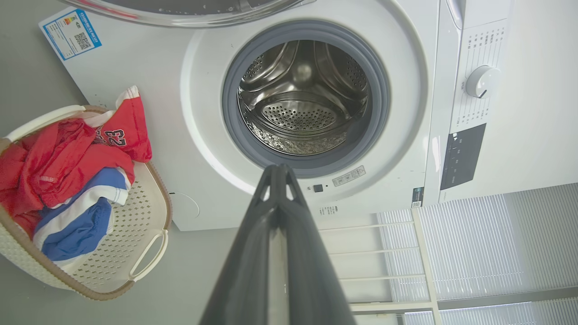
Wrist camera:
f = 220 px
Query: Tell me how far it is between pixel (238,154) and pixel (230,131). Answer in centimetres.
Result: roughly 6 centimetres
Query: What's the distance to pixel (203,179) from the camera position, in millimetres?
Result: roughly 566 millimetres
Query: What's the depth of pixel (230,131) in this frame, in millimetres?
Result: roughly 503 millimetres
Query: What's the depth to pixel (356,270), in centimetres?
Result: roughly 188 centimetres
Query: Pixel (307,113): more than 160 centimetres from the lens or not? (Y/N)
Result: N
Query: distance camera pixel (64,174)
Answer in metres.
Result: roughly 0.32 metres
